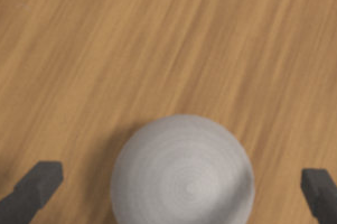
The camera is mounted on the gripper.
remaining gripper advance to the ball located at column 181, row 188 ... 0.3in
